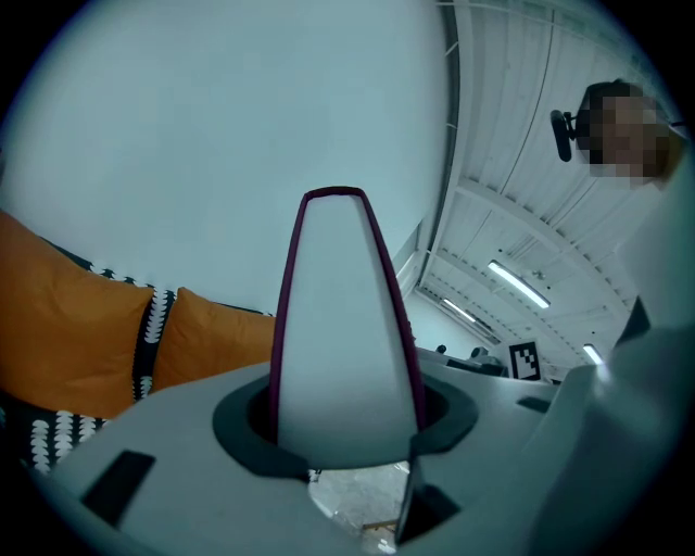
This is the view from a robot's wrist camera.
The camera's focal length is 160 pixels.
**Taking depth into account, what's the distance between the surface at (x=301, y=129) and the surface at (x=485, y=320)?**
Approximately 488.7 cm

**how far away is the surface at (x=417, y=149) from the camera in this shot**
Approximately 98.4 cm

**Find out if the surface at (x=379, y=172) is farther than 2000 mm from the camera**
No

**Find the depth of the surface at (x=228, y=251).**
Approximately 49.5 cm

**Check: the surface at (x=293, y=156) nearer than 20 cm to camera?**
No

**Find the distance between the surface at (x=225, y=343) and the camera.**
Approximately 41.2 cm

